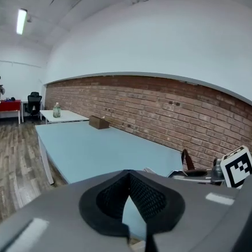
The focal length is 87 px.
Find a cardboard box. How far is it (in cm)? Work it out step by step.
Position in the image: (97, 123)
Endpoints: (89, 120), (109, 125)
Apparent size = √((109 − 89)² + (125 − 120)²) = 21 px
Real size ≈ 23.3 cm
Depth = focal length × real size / apparent size = 87 × 23.3 / 21 = 96.5 cm
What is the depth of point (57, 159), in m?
0.342
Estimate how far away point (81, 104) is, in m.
1.402
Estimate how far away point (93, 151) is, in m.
0.503
